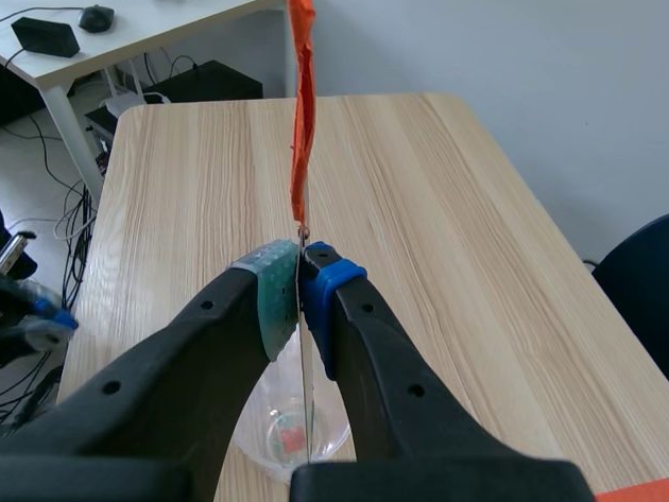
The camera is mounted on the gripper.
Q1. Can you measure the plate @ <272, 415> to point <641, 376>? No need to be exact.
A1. 39 centimetres.

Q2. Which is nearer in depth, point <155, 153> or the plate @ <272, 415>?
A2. The plate @ <272, 415>.

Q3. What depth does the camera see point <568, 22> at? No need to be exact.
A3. 76 centimetres.

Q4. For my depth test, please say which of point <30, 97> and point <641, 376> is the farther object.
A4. Point <30, 97>.

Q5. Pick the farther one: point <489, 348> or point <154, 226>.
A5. Point <154, 226>.

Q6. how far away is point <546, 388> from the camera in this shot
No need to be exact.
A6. 42 centimetres.

